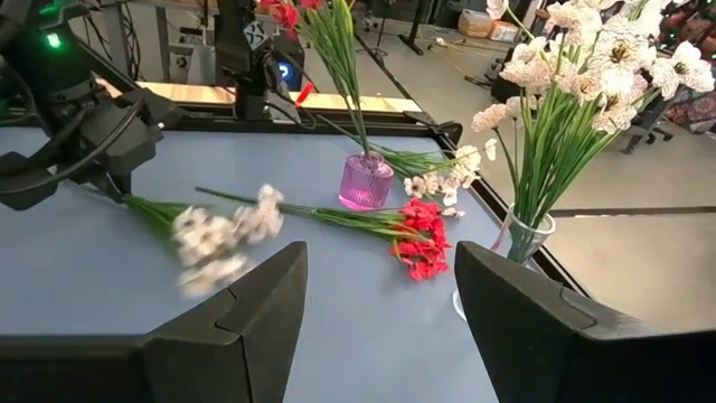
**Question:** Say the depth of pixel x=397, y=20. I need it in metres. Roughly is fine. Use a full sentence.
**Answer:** From the viewpoint of this photo, pixel x=397, y=20 is 4.5 metres away.

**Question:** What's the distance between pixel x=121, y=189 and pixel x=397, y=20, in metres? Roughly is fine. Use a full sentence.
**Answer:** The direct distance between pixel x=121, y=189 and pixel x=397, y=20 works out to 4.7 metres.

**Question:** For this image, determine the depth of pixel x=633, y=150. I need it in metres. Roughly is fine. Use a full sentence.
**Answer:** Relative to the camera, pixel x=633, y=150 sits at a depth of 3.2 metres.

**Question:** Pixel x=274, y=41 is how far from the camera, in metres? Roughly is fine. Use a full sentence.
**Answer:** The estimated depth of pixel x=274, y=41 from the camera is 0.6 metres.

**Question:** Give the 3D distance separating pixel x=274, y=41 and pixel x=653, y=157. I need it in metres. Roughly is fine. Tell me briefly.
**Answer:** Straight-line distance, pixel x=274, y=41 to pixel x=653, y=157: 3.8 metres.

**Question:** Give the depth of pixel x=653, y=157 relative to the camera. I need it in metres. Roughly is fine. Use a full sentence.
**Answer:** Measured from the camera, pixel x=653, y=157 is 3.2 metres away.

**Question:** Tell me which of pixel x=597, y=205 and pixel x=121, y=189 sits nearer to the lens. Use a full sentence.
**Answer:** The nearer to the camera, of pixel x=597, y=205 and pixel x=121, y=189, is pixel x=121, y=189.

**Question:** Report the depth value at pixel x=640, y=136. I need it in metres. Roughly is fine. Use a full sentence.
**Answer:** The depth of pixel x=640, y=136 is 3.1 metres.

